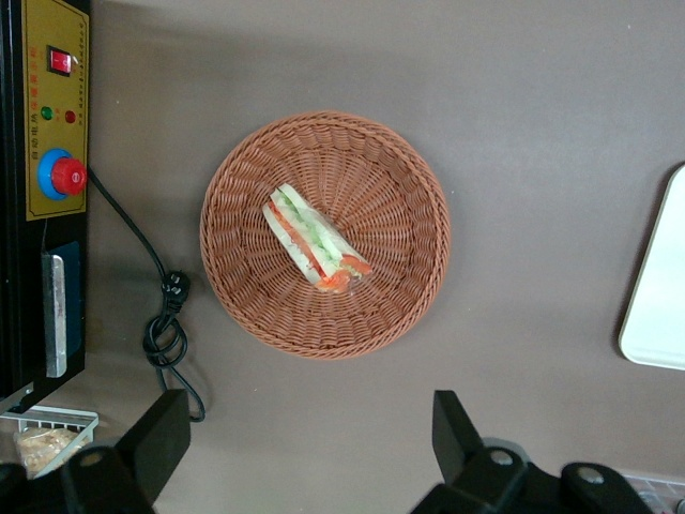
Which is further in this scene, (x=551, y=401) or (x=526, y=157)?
(x=551, y=401)

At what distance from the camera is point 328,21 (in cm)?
48.5

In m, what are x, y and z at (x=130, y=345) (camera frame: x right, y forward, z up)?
(-0.308, 0.591, -0.118)

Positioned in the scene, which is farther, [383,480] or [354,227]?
[383,480]

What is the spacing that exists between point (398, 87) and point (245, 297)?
320 mm

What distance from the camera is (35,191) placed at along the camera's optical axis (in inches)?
17.57

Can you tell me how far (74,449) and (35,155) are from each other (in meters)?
0.42

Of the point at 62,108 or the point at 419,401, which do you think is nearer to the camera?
the point at 62,108

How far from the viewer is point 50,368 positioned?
50.6 cm

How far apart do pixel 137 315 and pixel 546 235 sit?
561 mm

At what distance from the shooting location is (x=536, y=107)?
19.44 inches

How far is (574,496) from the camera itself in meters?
0.09

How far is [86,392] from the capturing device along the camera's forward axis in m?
0.61

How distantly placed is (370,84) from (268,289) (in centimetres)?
28.7

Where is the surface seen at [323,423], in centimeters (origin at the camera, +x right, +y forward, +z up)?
(-3.2, 60.3, -23.4)

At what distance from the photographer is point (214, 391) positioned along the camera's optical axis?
1.972ft

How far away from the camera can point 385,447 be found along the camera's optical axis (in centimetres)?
60.7

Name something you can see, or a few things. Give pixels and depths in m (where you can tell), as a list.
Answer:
- basket [320, 341]: 0.529 m
- sandwich [316, 241]: 0.478 m
- black cable [161, 320]
